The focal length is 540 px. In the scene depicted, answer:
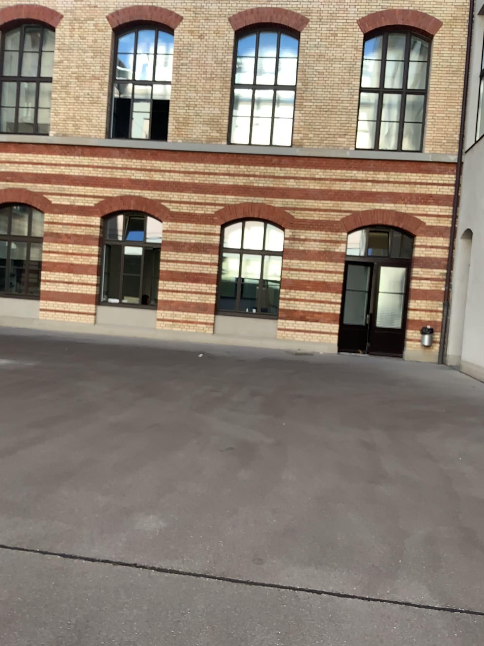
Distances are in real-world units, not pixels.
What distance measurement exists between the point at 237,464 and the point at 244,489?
21.8 inches

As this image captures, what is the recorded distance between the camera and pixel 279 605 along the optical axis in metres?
2.34

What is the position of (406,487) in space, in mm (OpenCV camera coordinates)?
(1219, 1241, 4055)

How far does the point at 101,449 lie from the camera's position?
4.45m

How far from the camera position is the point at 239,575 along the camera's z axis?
255 cm

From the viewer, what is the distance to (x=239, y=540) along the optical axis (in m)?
2.93

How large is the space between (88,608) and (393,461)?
3127 mm

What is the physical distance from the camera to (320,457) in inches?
183

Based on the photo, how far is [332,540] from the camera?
119 inches

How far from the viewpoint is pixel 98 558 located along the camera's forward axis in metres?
2.59

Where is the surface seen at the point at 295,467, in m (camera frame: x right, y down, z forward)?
(0.42, 1.16, 4.33)

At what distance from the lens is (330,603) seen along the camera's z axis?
238 centimetres

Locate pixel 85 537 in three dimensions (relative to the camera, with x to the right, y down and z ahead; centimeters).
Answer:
(-81, 112, 280)

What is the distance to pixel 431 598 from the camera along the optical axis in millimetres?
2477
